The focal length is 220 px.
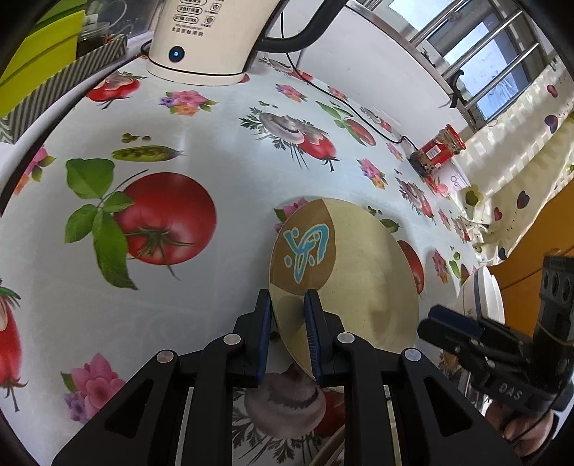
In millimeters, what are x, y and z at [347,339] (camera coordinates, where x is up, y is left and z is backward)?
(-39, -24, -78)

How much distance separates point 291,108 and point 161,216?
0.23 metres

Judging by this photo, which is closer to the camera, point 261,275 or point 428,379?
point 428,379

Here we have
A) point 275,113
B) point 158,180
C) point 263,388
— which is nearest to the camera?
point 263,388

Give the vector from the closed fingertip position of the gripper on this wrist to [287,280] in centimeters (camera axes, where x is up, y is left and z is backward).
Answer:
(1.2, -0.1, 0.4)

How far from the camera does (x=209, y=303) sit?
11.4cm

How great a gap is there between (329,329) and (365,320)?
8.4 cm

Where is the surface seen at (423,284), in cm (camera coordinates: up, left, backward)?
(-5.3, -16.8, -22.7)

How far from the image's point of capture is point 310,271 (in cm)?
14.3

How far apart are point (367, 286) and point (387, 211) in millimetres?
123

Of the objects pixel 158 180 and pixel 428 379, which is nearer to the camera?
pixel 428 379

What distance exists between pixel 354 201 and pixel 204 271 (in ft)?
0.55

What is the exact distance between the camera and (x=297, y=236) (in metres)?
0.14

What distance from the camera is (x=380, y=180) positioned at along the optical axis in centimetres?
27.8

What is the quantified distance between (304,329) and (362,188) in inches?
7.28

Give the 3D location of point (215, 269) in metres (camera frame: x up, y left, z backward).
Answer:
(-0.017, 0.041, -0.125)

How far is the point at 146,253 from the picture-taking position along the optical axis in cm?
10.8

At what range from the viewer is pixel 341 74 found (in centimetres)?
39.9

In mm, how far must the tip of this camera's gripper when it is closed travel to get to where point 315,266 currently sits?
32

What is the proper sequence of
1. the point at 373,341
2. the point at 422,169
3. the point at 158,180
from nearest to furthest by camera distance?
the point at 158,180, the point at 373,341, the point at 422,169

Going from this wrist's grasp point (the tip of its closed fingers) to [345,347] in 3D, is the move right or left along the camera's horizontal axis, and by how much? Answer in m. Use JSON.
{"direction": "right", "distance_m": 0.023}

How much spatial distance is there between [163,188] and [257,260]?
80mm

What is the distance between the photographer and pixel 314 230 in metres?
0.15

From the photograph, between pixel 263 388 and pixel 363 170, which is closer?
pixel 263 388

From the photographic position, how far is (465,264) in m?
0.36

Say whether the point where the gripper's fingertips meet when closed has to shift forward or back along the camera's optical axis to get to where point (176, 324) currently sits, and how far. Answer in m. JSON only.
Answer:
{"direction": "back", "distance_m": 0.030}

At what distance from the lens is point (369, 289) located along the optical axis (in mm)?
168
